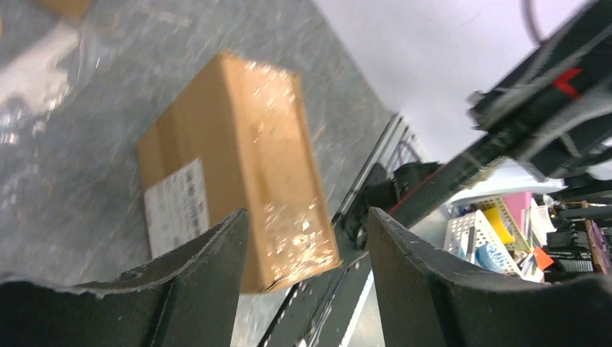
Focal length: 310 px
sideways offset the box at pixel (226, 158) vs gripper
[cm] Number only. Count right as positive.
-5.6
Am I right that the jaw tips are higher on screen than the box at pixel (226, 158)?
no
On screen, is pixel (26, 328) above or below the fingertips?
below
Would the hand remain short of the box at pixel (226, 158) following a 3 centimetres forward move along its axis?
yes
